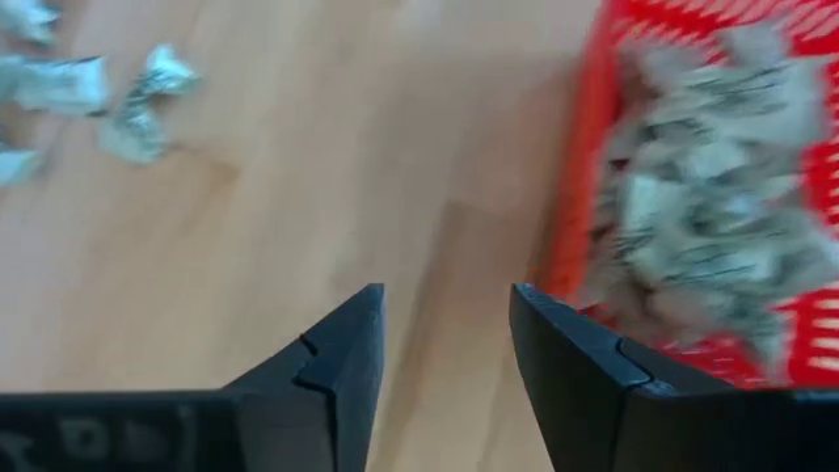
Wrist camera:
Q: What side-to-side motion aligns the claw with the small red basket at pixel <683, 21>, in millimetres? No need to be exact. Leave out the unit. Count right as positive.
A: 96
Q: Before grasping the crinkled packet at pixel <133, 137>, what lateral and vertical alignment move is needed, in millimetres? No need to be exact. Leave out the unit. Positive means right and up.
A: -127, 32
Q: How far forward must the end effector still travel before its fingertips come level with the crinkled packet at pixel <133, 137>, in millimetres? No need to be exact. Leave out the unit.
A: 81
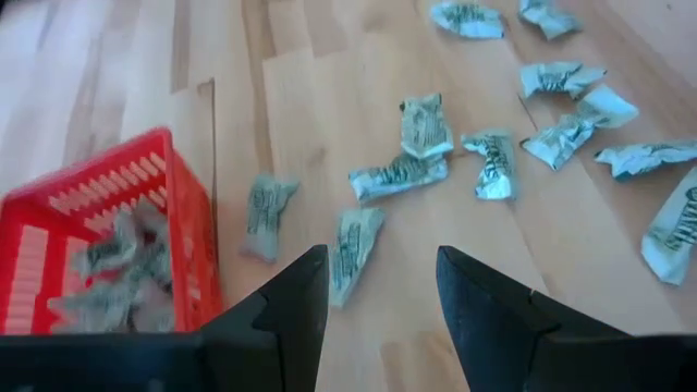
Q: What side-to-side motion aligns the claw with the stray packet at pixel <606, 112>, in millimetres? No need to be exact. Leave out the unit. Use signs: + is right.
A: 131
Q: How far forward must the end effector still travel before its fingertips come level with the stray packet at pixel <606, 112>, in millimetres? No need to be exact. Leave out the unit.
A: 103
